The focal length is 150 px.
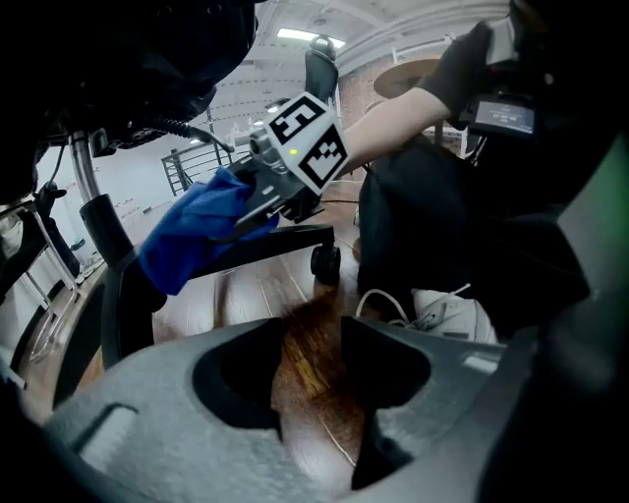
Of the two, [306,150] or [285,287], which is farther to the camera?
[285,287]

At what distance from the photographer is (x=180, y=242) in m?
0.111

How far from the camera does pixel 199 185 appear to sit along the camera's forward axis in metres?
0.130

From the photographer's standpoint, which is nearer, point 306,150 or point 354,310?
point 306,150

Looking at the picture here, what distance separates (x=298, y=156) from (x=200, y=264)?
14.5 cm

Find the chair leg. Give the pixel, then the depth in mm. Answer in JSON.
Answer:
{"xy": [296, 235], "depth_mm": 206}

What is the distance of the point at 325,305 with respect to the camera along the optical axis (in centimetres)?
23.1

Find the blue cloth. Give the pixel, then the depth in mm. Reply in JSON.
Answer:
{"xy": [192, 242], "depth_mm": 118}

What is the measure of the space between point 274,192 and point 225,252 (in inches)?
3.73

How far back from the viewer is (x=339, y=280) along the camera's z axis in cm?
27.0

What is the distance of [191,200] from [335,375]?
24.6cm

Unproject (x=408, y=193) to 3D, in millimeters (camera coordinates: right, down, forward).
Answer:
(132, -77, 179)

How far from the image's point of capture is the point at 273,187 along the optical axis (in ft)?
0.487

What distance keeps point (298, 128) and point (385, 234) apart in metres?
0.183

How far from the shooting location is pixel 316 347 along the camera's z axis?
0.176 meters

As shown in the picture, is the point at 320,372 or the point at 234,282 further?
the point at 234,282

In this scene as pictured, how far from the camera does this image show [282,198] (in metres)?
0.147

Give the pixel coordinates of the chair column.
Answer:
(98,225)

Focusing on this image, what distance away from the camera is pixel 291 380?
0.468 feet

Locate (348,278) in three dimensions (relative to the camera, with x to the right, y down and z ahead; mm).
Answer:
(66, 57, 271)
